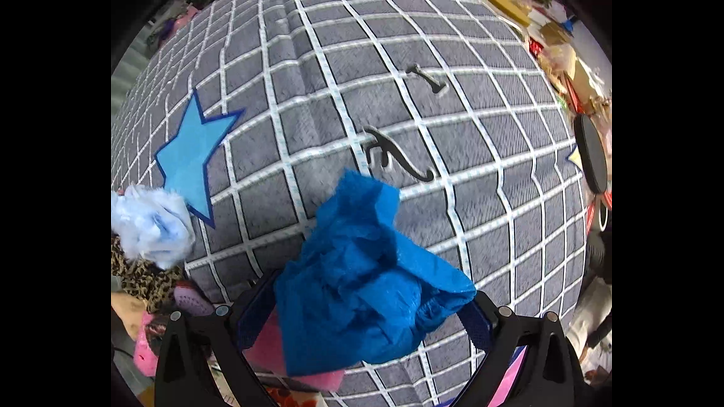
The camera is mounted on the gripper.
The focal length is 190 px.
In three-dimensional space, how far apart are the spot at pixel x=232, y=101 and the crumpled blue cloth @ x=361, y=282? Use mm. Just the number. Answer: 155
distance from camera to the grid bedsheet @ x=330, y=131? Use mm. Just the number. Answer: 105
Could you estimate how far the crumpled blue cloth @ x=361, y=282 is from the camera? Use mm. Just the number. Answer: 62
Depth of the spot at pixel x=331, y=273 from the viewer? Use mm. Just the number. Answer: 65
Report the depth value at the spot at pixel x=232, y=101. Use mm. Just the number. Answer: 104
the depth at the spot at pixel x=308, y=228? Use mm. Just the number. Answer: 106
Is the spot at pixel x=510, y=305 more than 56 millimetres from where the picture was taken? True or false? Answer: True.
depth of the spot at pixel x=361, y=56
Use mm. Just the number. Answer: 104
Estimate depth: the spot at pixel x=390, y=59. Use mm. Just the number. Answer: 104
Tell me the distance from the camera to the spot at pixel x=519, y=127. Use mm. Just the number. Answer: 104
